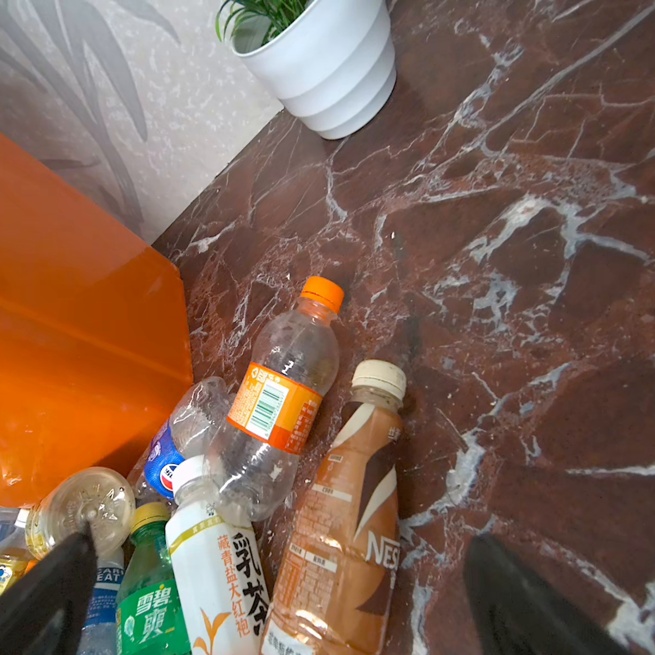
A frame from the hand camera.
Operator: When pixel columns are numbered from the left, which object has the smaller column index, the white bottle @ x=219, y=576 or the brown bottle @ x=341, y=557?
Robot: the white bottle
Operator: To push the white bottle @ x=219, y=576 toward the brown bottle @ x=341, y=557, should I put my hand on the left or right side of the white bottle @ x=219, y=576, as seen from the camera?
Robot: left
